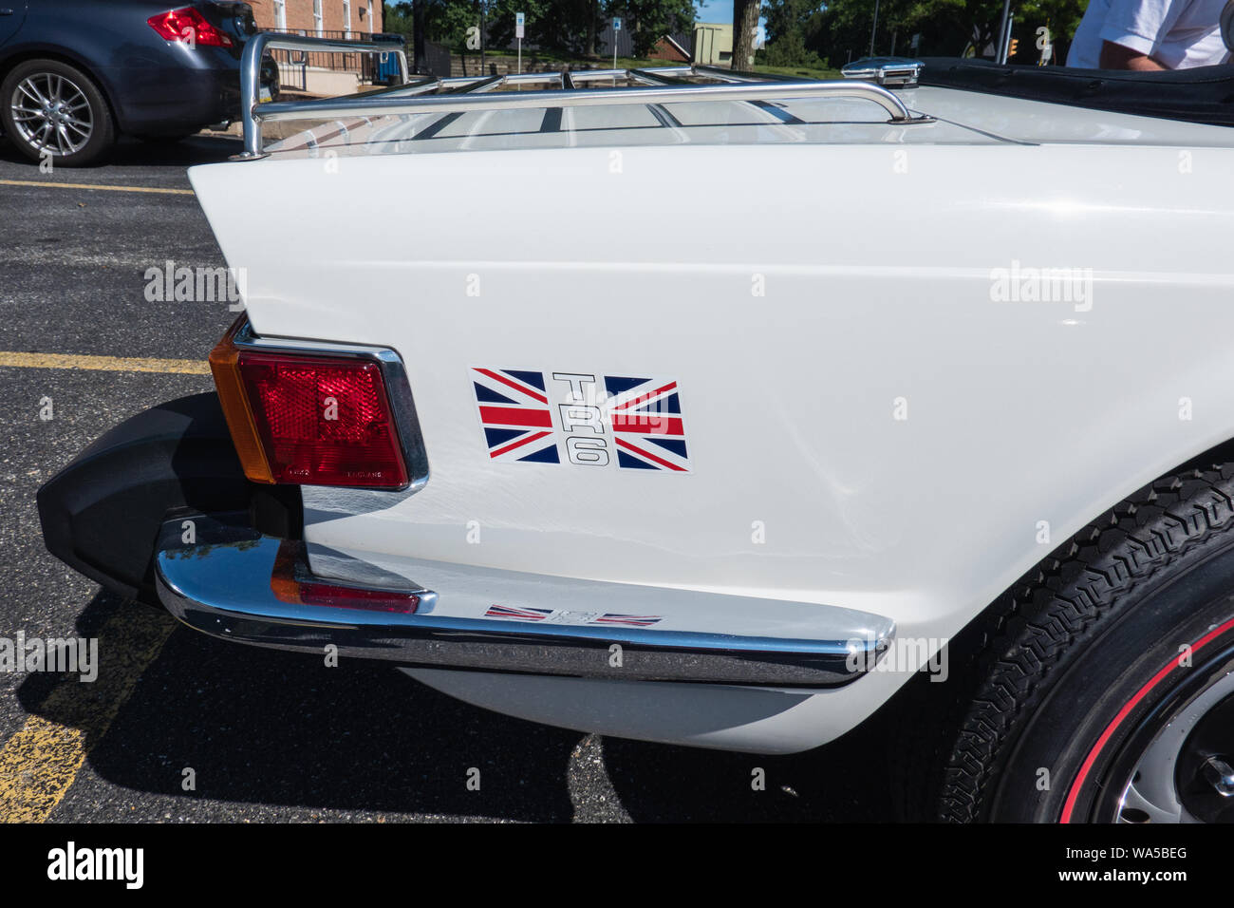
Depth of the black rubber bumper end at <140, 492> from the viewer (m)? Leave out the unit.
1.391
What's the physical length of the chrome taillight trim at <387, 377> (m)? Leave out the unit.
0.201
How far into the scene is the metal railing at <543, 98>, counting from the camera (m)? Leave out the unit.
1.204
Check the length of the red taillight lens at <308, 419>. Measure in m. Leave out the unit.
0.187
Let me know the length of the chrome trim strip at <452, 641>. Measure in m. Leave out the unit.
0.648
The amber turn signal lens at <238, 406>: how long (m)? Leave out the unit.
0.136
